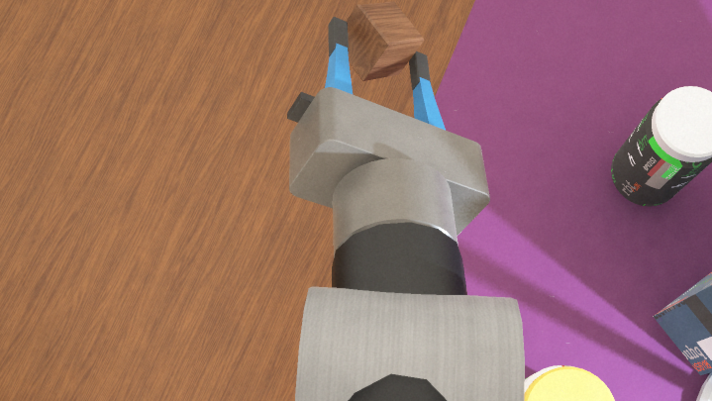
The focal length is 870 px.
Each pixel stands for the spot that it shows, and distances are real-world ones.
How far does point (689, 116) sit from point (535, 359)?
236 mm

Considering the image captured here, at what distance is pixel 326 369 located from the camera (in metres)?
0.360

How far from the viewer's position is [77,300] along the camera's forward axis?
163.7cm

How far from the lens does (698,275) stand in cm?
75.4

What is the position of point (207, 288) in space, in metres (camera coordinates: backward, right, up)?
(-1.638, -0.277, -0.165)

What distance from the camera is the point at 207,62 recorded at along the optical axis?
5.812 feet

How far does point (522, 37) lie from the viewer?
2.701 ft

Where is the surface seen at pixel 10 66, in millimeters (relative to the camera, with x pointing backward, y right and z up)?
(-1778, -693, 268)

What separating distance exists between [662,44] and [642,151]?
177 millimetres

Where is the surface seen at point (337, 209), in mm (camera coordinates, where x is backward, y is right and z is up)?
(-454, -10, -5)

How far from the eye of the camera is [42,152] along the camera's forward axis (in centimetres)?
172.3

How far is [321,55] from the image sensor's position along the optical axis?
177.1 cm

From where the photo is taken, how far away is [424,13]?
179.4 cm

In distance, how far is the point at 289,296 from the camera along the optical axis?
5.348ft

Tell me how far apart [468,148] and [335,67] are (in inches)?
3.59
